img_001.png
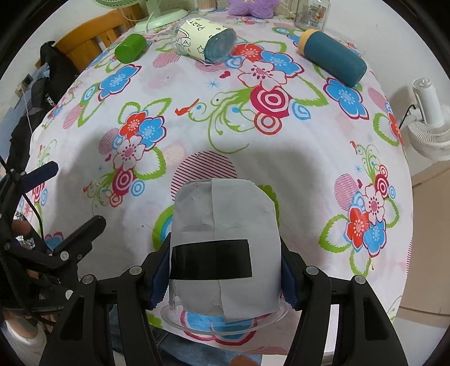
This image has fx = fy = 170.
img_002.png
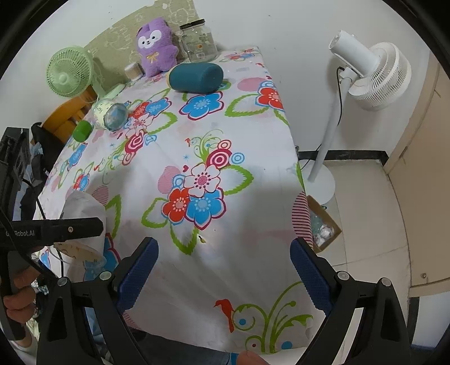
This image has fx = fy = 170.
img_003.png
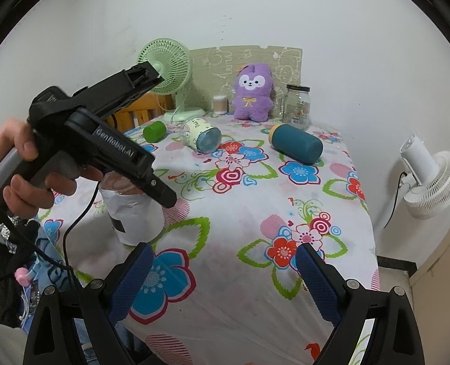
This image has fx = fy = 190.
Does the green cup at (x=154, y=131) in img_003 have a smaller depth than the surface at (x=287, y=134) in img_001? no
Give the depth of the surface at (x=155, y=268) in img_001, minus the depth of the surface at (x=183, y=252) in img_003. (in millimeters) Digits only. -116
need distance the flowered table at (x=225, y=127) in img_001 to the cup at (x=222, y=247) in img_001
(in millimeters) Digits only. 127
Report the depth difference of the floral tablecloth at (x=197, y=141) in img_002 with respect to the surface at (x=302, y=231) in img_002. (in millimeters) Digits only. 85
